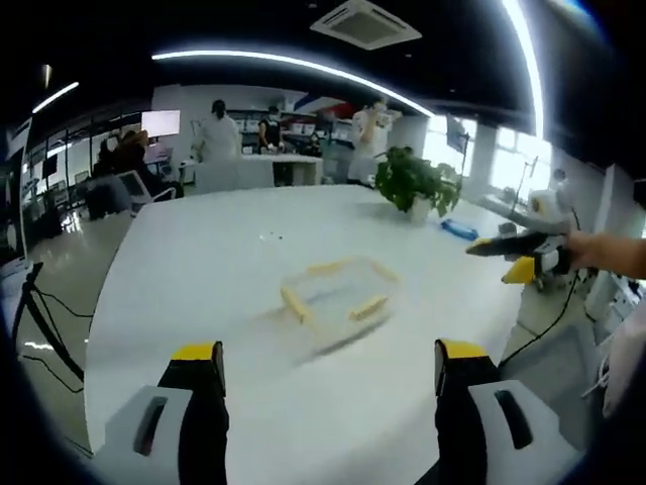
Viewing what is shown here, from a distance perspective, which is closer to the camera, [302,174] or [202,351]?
[202,351]

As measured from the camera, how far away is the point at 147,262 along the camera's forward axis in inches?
15.04

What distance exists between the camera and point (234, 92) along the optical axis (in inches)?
144.69

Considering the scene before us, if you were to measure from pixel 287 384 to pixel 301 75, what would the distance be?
5.246m

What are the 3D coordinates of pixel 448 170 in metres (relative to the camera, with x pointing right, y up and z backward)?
(0.505, 0.308, -0.775)

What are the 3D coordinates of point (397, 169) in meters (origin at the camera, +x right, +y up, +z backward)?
(0.267, 0.291, -0.787)

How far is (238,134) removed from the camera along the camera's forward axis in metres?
2.125

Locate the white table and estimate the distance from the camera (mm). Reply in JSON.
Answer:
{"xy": [202, 263], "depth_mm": 426}

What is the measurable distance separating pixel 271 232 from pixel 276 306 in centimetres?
30.7

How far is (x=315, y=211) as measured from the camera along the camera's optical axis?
83.3 cm

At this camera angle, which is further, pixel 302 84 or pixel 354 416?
pixel 302 84

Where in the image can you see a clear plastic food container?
[335, 296]

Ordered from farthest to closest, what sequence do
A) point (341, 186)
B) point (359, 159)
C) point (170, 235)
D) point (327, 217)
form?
1. point (359, 159)
2. point (341, 186)
3. point (327, 217)
4. point (170, 235)

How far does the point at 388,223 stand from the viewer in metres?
0.806

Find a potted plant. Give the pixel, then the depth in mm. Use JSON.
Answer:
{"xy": [412, 180], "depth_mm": 747}

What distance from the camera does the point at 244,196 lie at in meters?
0.939

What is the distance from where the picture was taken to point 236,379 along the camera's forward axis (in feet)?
0.701

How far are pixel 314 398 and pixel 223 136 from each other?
2425 mm

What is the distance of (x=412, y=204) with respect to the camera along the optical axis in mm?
813

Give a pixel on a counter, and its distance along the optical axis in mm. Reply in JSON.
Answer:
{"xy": [247, 167], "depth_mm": 1059}

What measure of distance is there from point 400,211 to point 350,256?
566 millimetres
